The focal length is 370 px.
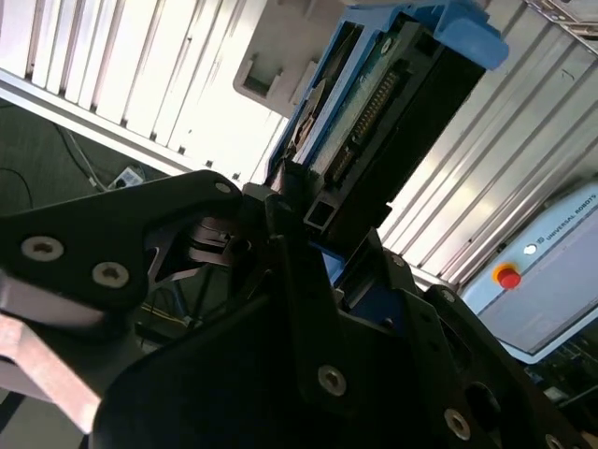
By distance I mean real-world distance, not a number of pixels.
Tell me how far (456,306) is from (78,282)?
0.103 metres

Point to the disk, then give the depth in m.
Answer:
(392, 123), 0.107 m

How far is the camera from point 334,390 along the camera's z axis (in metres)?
0.064

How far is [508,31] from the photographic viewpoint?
423 millimetres

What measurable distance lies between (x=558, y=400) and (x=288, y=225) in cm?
247.4

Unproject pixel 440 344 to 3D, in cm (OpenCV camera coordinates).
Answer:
(3.4, 2.9, 8.8)

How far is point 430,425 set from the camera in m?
0.067

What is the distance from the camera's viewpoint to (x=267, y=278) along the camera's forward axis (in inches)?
3.66

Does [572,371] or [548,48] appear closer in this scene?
[548,48]

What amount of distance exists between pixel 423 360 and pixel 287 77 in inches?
16.36

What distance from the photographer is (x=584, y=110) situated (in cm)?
46.7

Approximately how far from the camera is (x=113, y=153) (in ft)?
4.520

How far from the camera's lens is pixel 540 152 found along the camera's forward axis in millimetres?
495

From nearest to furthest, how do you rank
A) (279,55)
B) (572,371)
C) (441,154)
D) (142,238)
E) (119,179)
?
(142,238) < (279,55) < (441,154) < (119,179) < (572,371)

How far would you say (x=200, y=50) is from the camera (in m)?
0.436

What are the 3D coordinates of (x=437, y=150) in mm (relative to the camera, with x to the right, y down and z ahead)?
(188, -97, 494)

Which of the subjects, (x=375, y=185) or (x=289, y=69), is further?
(x=289, y=69)

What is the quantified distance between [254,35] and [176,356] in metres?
0.429
